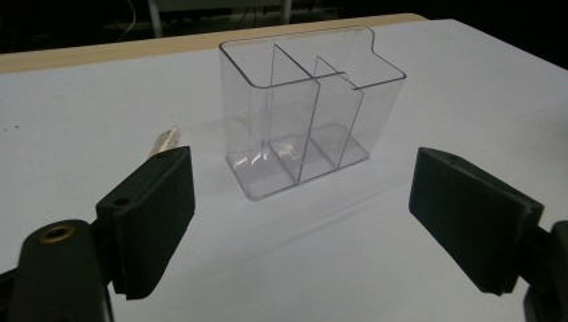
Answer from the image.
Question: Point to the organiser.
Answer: column 308, row 106

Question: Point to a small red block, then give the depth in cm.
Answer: Can't see any small red block.

